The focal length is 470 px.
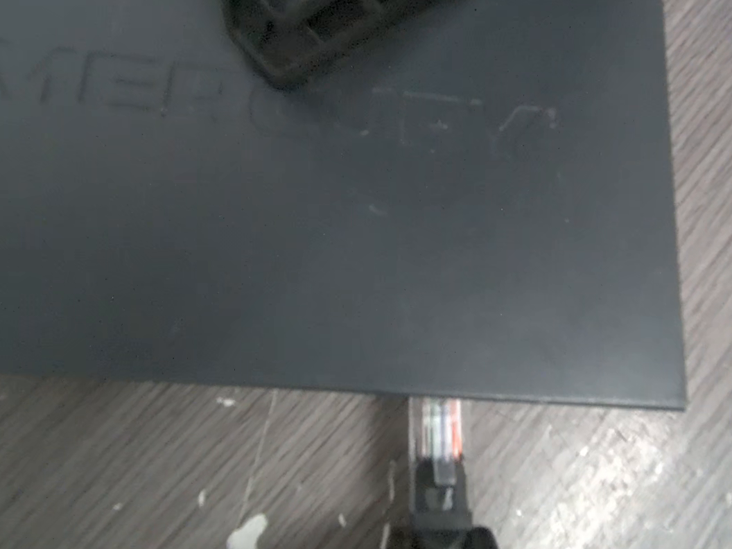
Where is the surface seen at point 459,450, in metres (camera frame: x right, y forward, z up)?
(0.018, 0.085, -0.031)

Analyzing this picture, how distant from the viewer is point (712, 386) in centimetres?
9.8

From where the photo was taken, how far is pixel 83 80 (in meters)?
0.098

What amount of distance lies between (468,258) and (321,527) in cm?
5.9

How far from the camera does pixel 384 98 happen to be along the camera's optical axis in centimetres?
9.6

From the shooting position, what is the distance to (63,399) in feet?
0.337

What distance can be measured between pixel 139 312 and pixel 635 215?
9.6 centimetres

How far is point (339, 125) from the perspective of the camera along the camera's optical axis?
0.310 feet

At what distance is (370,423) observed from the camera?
0.099 m

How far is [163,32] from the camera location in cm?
9.9

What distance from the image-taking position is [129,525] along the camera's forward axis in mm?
97

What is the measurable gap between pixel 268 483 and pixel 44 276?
53mm

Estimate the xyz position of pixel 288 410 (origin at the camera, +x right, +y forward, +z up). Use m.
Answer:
(-0.015, 0.100, -0.027)

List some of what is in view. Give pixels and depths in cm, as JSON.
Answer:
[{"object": "switch", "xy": [214, 219], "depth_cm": 9.1}]

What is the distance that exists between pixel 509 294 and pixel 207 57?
73mm
